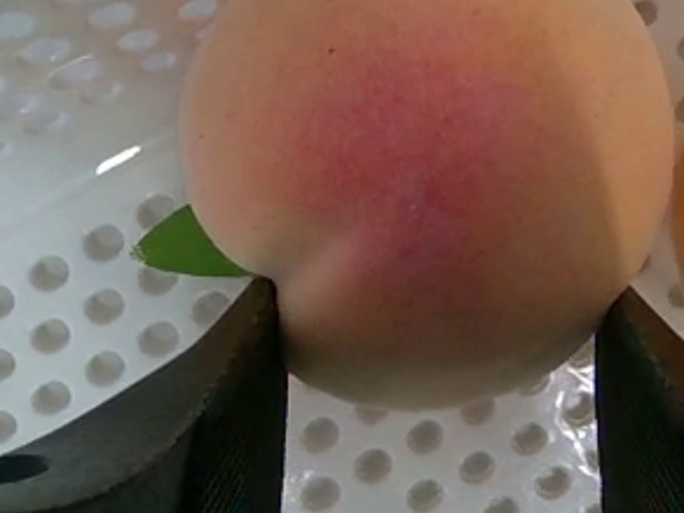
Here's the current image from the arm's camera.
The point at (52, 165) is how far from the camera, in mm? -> Estimated at 178 millimetres.
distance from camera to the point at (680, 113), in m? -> The camera is 0.175 metres from the point at (680, 113).
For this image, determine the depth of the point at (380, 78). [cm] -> Maybe 11.8 centimetres.
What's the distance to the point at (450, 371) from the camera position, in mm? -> The depth is 125 millimetres.
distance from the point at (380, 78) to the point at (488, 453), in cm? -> approx 9.6 centimetres
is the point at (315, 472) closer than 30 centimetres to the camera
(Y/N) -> Y.
